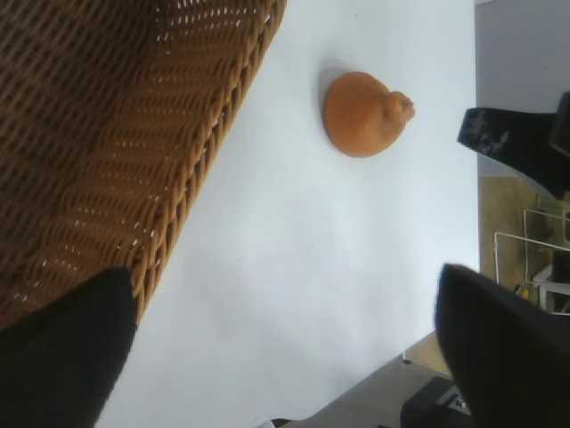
What depth would a depth sensor at the camera report for the spot at pixel (88, 392) in cm? Answer in a sentence. The camera is 9.2 centimeters from the spot at pixel (88, 392).
Guess how far the spot at pixel (330, 273) is from the lens. In cm, please. Answer in a sentence. It's roughly 46.4 centimeters from the lens.
Determine whether the spot at pixel (303, 237) or the spot at pixel (186, 160) is closer to the camera. Answer in a sentence. The spot at pixel (186, 160) is nearer.
